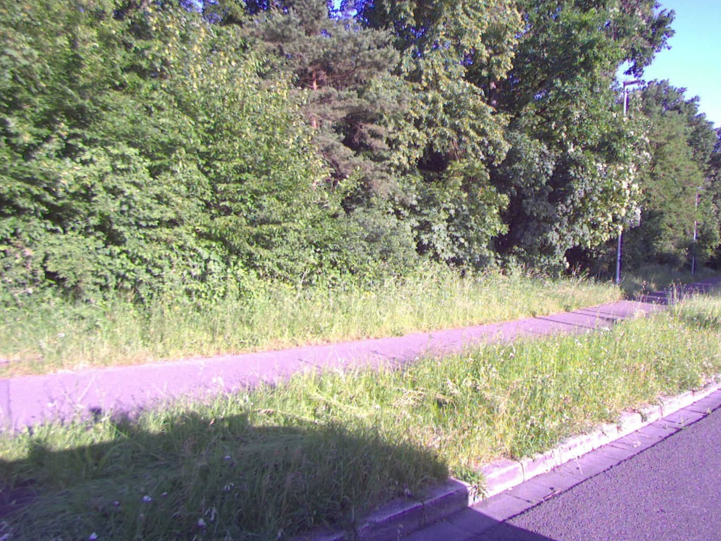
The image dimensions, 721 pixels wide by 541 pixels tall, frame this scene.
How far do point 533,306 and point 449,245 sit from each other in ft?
9.17

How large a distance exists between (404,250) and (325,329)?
6.64m

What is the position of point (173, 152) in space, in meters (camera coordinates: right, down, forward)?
(-2.97, -1.82, 8.65)

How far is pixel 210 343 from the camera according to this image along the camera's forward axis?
7.32 metres

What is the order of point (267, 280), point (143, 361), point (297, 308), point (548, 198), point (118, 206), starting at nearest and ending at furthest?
point (143, 361), point (118, 206), point (297, 308), point (267, 280), point (548, 198)

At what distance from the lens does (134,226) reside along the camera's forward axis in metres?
7.89

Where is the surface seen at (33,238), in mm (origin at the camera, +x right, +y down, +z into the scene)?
(-4489, -423, 7618)

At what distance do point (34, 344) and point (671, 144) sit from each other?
1893 inches

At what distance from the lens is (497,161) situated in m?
15.6

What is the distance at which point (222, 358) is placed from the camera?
274 inches

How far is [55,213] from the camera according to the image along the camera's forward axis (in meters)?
7.89

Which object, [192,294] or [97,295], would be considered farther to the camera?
[192,294]

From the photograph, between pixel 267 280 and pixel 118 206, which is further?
pixel 267 280

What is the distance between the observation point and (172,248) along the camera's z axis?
8.32 m

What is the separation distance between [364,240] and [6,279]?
19.8 feet

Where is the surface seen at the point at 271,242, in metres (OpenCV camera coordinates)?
(-1.53, -0.48, 9.28)

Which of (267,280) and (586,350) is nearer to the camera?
(586,350)

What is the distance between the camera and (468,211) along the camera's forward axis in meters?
14.4

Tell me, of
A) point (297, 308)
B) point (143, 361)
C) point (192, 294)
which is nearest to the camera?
point (143, 361)

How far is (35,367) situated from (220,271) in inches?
128

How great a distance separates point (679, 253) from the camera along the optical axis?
40.3 metres

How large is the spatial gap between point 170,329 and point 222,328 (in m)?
0.87

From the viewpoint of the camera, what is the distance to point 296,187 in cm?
986
